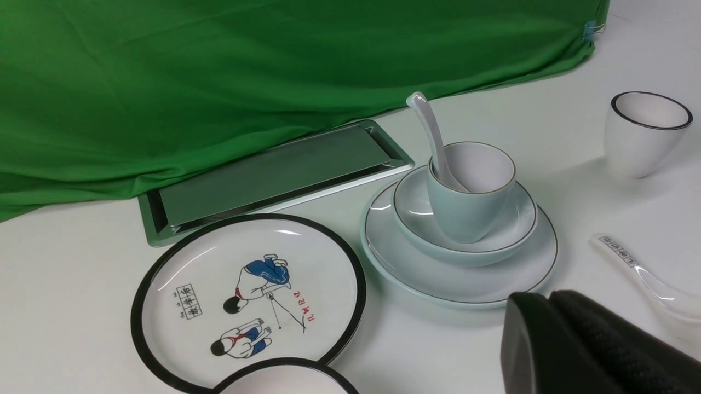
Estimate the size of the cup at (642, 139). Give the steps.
Physical size ~ 9.4 cm
Opposite edges: (632, 178), (656, 93)
Size in pixels = sqrt((656 - 632)**2 + (178 - 93)**2) = 88 px
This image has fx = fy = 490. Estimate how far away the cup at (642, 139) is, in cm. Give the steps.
Depth = focal length * physical size / size in pixels = 490 * 9.4 / 88 = 52.3 cm
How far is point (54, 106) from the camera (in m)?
0.480
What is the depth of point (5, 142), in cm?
47.8
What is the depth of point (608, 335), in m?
0.096
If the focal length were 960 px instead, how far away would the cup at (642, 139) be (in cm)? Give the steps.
Depth = focal length * physical size / size in pixels = 960 * 9.4 / 88 = 102.5 cm
